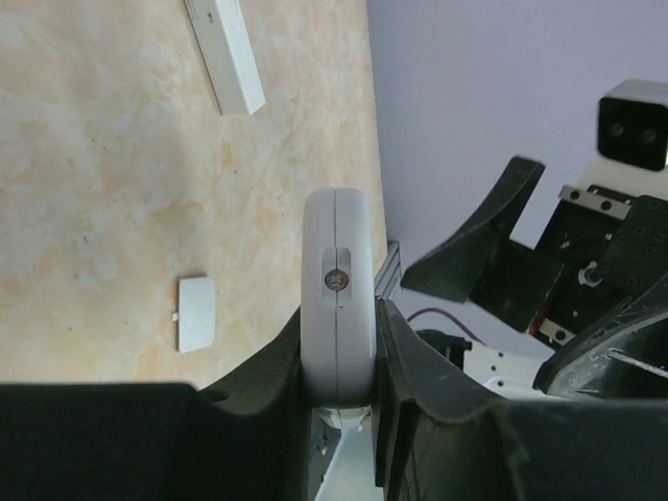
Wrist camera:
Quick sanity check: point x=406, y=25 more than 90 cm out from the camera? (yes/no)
No.
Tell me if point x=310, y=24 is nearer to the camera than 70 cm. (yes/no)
Yes.
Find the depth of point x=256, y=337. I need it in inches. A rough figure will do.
16 in.
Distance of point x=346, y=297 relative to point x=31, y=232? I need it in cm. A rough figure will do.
18 cm.
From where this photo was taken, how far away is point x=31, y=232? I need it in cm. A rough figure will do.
21 cm.
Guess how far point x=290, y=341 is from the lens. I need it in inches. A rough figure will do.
4 in.
